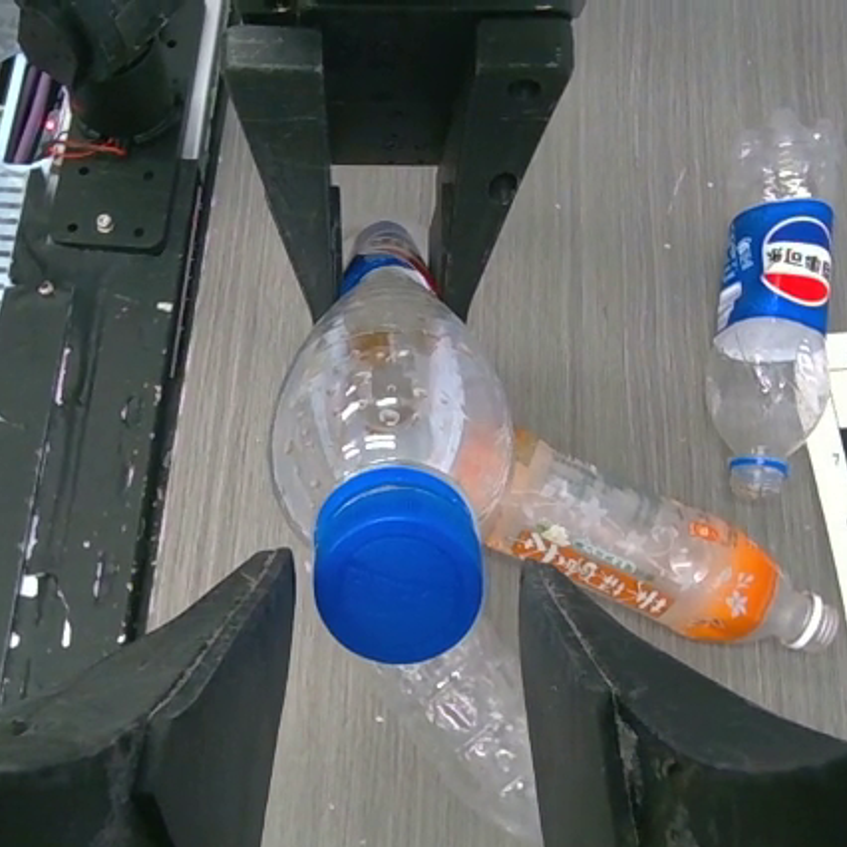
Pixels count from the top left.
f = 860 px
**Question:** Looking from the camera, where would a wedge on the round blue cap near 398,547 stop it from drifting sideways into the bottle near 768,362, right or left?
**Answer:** right

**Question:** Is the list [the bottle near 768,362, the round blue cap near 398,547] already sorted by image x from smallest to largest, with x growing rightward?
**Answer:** no

